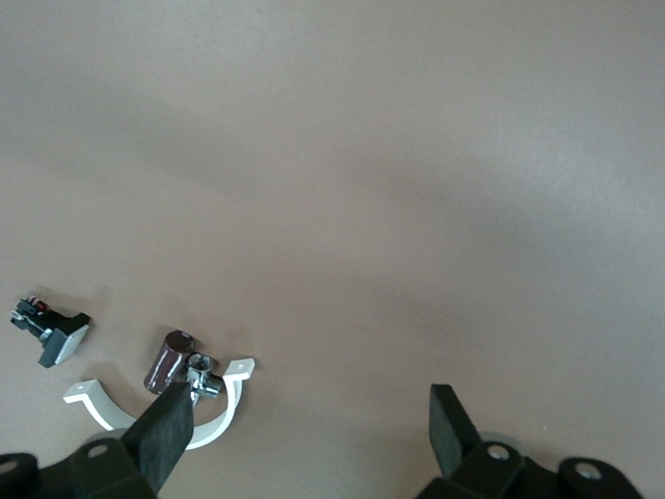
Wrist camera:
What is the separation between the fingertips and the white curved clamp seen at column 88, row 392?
35.2 centimeters.
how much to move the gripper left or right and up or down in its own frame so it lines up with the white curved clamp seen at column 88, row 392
Left 24.2 centimeters, down 10.0 centimeters.
